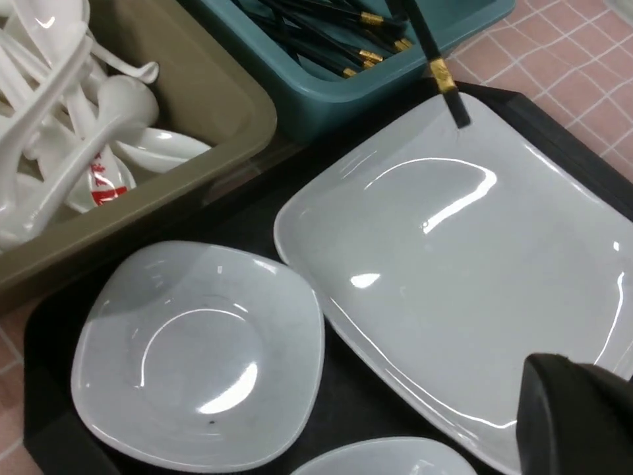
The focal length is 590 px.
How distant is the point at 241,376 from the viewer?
34.0 centimetres

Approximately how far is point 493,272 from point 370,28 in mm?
240

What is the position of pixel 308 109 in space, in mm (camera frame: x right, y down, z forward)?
(-5, -83, 385)

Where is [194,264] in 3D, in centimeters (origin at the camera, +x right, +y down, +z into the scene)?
(-7.1, 1.6, 35.2)

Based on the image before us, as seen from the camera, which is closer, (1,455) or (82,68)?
(1,455)

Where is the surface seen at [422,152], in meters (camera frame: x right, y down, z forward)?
(0.082, -0.066, 0.458)

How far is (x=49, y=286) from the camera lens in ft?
1.108

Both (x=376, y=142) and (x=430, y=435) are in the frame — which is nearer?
(x=430, y=435)

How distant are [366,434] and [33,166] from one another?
0.781 ft

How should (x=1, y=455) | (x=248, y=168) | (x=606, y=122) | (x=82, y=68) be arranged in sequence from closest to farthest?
1. (x=1, y=455)
2. (x=82, y=68)
3. (x=248, y=168)
4. (x=606, y=122)

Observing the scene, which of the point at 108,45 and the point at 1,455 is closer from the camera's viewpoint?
the point at 1,455

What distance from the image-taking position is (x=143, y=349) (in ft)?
1.095

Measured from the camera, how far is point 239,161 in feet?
1.071

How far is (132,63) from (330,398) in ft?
0.836

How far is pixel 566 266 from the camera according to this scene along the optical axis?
430 millimetres

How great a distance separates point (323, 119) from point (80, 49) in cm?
15.2

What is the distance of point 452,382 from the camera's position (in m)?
0.363

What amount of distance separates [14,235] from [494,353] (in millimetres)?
282

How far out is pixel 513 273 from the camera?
418mm

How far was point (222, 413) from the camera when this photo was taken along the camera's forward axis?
327mm

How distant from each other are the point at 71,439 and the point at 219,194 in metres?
0.181

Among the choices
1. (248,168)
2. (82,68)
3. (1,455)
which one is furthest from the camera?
(248,168)

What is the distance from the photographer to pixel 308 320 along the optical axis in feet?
1.128
